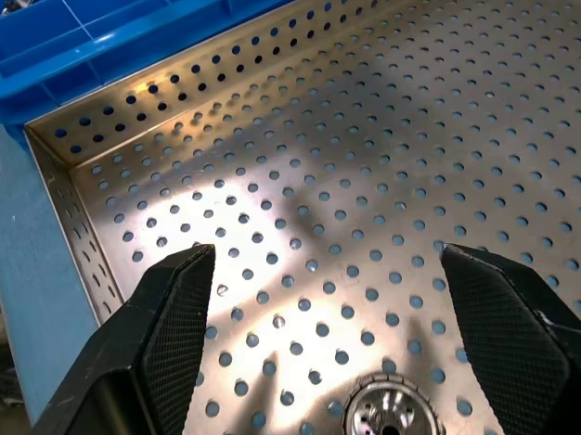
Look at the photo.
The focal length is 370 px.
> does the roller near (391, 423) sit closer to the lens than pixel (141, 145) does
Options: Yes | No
Yes
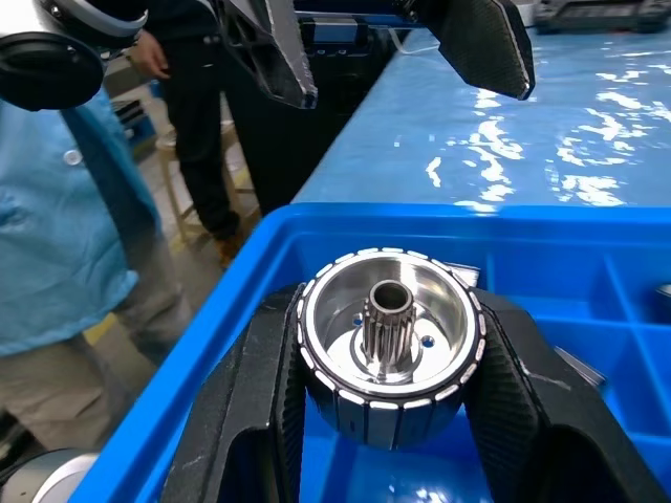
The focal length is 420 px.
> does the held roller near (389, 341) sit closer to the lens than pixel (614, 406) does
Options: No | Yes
Yes
